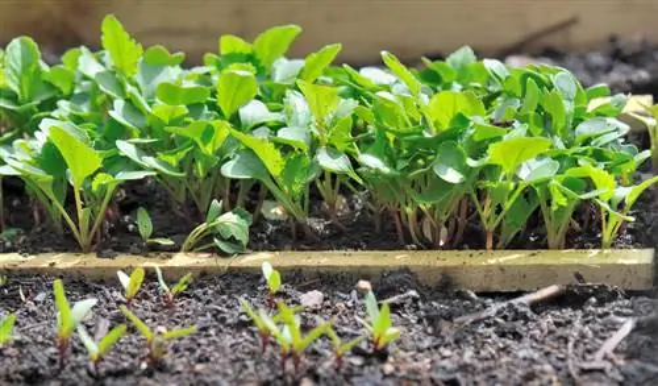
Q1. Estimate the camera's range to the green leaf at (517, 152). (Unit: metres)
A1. 1.052 metres or so.

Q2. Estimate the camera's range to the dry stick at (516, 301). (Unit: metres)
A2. 1.057 metres or so.

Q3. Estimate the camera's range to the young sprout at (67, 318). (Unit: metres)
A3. 0.988 metres or so.

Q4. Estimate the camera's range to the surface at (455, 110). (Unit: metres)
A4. 1.091 metres or so.

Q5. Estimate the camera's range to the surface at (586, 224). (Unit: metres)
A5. 1.154 metres or so.

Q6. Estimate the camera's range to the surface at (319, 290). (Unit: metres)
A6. 1.086 metres or so.

